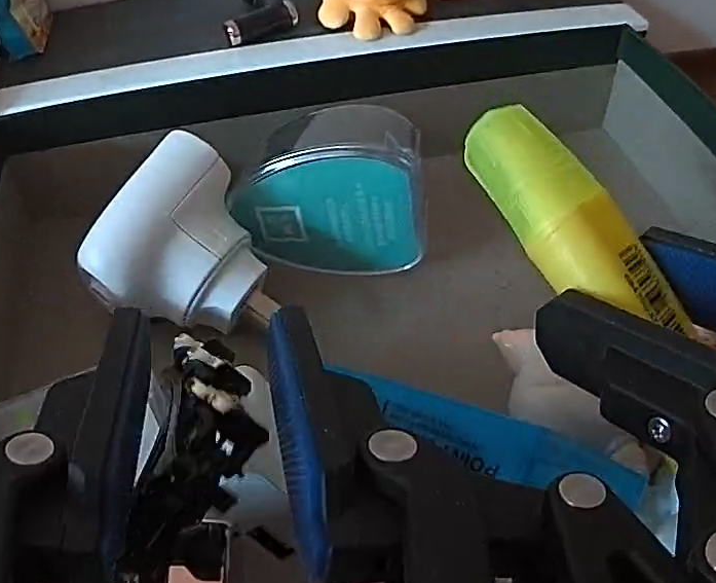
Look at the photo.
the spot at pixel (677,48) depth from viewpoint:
1.62 meters
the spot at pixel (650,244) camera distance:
0.13 meters
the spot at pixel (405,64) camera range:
0.24 meters
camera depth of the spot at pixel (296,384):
0.10 meters
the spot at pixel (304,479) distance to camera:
0.08 meters
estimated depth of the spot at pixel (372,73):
0.24 meters
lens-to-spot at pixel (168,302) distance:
0.19 meters
